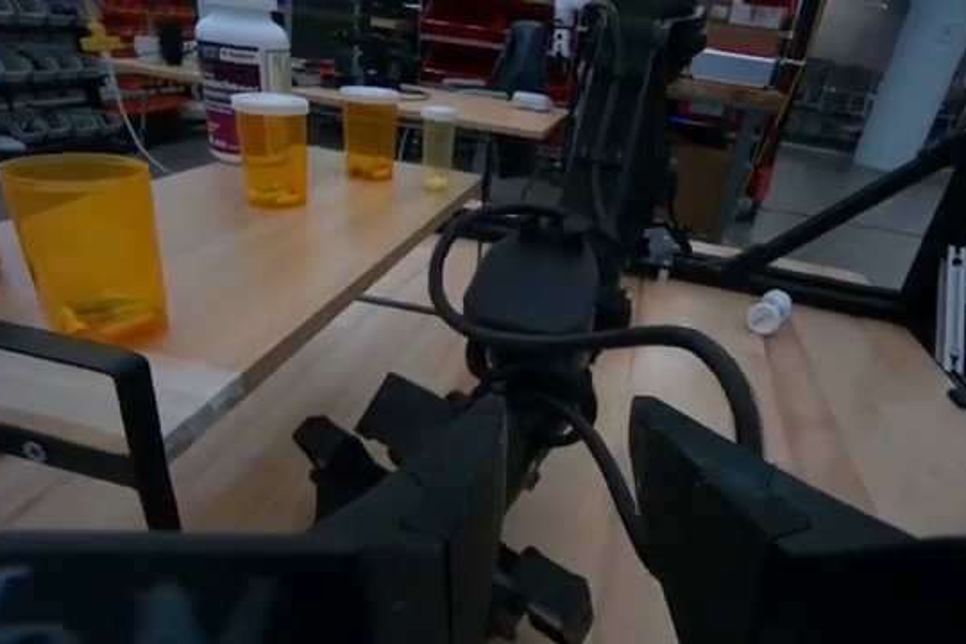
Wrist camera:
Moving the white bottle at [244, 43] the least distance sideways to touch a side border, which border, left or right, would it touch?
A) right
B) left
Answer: B) left
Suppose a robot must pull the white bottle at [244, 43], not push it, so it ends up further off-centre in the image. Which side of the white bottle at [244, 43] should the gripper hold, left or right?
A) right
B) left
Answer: B) left
